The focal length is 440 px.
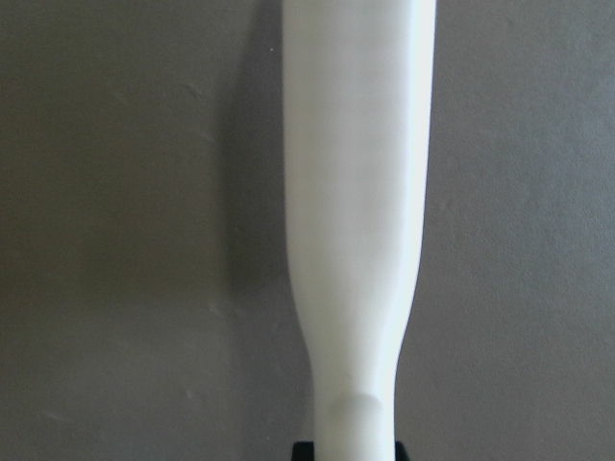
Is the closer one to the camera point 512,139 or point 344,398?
point 344,398

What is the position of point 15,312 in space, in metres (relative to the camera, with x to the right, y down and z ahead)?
(-0.130, 0.037, 0.197)

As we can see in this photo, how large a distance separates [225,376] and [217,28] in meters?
0.15

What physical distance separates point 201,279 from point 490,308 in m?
0.13

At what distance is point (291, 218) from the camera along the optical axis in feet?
0.47

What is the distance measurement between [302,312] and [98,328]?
10.8 cm

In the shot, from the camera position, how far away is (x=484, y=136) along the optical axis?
7.59 inches

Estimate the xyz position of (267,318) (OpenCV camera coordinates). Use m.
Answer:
(-0.018, 0.040, 0.199)

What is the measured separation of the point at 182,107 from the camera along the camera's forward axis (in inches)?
7.50

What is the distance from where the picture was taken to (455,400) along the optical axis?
20.3 centimetres

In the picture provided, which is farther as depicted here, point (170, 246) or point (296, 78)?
point (170, 246)

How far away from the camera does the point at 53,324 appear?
0.20 meters

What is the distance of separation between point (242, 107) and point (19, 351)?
0.483ft

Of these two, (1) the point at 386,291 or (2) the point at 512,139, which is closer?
(1) the point at 386,291

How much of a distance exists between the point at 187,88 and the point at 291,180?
0.08 metres

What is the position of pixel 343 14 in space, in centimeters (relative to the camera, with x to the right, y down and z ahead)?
(1.1, -6.6, 13.7)

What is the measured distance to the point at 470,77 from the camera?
0.626 feet

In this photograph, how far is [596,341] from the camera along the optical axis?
0.20m

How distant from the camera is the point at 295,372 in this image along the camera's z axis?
0.20 meters

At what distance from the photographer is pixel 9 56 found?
0.616 ft

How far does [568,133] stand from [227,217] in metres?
0.15
